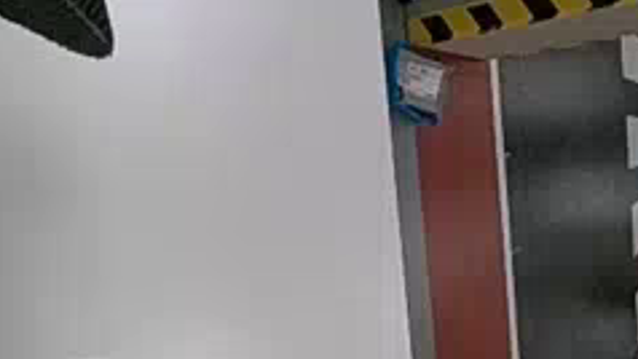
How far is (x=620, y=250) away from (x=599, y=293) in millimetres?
975

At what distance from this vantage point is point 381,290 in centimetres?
49.5

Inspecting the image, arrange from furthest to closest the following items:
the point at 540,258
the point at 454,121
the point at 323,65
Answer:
the point at 540,258, the point at 454,121, the point at 323,65

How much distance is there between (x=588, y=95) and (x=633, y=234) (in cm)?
222.7

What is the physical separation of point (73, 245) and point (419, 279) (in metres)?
2.017

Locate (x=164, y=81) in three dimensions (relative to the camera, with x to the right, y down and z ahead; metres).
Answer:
(-0.087, -0.055, 0.336)

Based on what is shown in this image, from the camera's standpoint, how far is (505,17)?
6.592 feet

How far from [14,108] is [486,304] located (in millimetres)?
2702

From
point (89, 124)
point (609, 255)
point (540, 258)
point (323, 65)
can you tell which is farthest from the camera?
point (609, 255)

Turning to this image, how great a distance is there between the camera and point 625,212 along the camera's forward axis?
5.724 m

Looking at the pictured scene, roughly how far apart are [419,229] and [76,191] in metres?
2.014

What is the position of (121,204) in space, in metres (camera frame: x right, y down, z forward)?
(-0.103, 0.014, 0.309)

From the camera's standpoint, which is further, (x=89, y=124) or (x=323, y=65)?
(x=323, y=65)

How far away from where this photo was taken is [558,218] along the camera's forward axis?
380.7 centimetres

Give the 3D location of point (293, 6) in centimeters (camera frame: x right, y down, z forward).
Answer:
(-1.8, -12.4, 42.7)

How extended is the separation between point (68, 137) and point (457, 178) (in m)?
2.368

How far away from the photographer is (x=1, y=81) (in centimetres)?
26.6

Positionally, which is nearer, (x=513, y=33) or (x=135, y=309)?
(x=135, y=309)

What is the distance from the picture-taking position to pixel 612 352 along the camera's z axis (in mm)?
4912

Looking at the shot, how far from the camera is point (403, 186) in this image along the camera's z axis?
2.147 metres

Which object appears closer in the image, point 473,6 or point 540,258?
point 473,6

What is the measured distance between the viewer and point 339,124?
1.513 feet

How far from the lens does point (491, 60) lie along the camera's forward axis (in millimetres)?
2948
